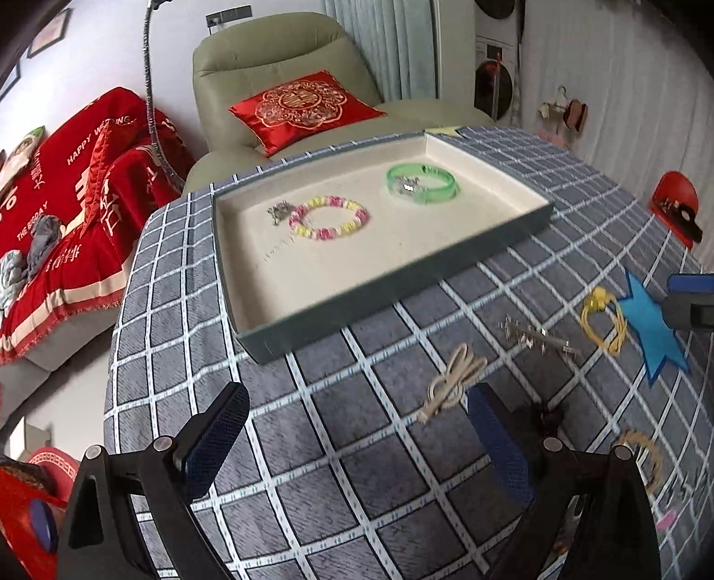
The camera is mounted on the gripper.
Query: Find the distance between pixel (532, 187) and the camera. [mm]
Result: Depth: 231 mm.
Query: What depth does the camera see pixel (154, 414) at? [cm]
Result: Its depth is about 14.6 cm.
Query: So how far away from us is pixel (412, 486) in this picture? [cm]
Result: Its depth is about 11.2 cm.
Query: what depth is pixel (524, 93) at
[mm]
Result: About 1587 mm.
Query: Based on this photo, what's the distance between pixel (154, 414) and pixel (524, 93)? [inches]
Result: Roughly 107.0 in.
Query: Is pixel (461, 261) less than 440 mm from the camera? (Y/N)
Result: Y
